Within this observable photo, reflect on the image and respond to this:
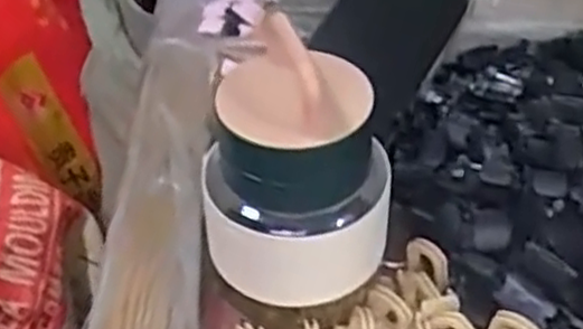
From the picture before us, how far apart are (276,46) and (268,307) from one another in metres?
0.111

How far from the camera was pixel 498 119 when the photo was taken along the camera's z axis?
0.418 meters

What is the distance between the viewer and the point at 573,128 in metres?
0.394

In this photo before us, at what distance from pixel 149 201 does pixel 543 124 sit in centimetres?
19.8

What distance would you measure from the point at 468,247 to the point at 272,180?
10.8 cm

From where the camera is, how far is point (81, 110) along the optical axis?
3.264 ft

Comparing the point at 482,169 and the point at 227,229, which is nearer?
the point at 227,229

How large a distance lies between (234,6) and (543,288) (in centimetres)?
27.7

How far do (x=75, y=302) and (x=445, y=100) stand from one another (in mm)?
631

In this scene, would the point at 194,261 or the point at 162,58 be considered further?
the point at 162,58

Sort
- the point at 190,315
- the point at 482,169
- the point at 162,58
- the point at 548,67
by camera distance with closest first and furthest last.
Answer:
the point at 190,315, the point at 482,169, the point at 548,67, the point at 162,58

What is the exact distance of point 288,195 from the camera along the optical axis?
307 mm

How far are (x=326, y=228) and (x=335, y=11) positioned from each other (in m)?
0.232

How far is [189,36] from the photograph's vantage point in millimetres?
511

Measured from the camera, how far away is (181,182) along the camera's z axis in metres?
0.409

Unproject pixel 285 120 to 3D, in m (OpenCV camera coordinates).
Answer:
(-0.002, -0.016, 0.299)

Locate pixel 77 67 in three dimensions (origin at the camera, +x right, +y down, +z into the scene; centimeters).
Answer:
(-25.6, -11.6, 97.7)

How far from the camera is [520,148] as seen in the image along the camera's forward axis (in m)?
0.395

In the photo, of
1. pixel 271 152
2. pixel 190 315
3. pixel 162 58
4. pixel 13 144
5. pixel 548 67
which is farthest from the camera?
pixel 13 144

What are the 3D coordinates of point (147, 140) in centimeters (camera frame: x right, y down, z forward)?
(-7.6, -1.3, 43.0)

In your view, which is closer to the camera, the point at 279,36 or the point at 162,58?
the point at 279,36

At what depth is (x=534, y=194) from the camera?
0.379m

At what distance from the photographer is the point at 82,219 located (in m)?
0.931
